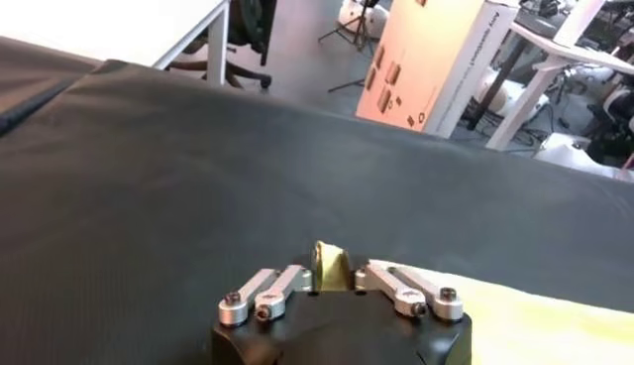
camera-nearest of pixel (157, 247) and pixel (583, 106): Pixel (157, 247).
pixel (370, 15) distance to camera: 310.9 centimeters.
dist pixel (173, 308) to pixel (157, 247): 4.4 centimeters.
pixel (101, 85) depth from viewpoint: 31.4 centimeters.
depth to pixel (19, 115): 25.8 centimeters.
